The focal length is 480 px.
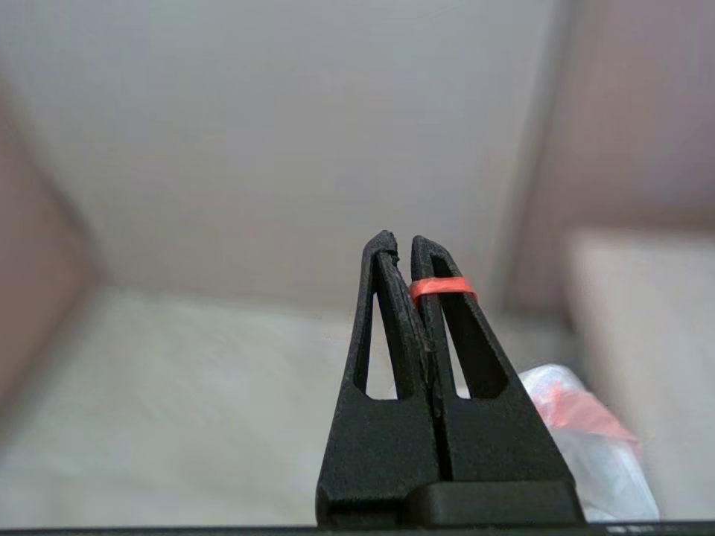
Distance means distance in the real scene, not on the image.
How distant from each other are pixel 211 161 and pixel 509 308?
69.7cm

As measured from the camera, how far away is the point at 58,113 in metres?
0.901

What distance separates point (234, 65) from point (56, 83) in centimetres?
34.4

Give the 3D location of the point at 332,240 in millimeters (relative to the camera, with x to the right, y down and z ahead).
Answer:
(-53, -59, 1009)

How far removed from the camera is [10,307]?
96.5 cm

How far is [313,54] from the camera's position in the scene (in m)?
0.745

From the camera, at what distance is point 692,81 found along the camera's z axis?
0.670m

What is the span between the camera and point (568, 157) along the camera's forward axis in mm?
787

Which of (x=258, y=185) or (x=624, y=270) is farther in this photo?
(x=258, y=185)

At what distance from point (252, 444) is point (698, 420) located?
2.578 feet

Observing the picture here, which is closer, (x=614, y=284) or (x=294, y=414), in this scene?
(x=614, y=284)

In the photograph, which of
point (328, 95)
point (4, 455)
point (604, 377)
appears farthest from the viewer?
point (4, 455)

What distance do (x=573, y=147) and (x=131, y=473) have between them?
1026mm

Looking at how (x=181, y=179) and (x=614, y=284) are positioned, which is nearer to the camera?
(x=614, y=284)

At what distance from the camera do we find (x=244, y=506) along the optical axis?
90.9 centimetres

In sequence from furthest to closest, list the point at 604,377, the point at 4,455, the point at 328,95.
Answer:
the point at 4,455 > the point at 328,95 > the point at 604,377

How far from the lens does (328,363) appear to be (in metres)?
1.134

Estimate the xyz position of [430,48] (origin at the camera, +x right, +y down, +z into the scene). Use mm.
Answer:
(107, -327, 707)

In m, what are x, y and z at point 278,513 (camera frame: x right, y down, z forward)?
(-0.150, 0.463, 0.900)

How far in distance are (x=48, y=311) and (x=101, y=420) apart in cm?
26.9

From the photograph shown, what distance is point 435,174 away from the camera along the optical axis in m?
0.855

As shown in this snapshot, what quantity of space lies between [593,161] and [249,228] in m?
0.676

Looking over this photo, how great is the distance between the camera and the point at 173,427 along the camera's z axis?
1.023 meters
